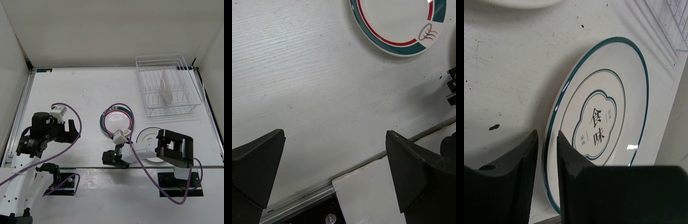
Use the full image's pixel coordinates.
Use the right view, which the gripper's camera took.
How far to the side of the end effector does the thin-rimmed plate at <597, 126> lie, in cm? right: 5.7 centimetres
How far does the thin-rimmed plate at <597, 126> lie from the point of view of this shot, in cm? roughly 22.0 centimetres
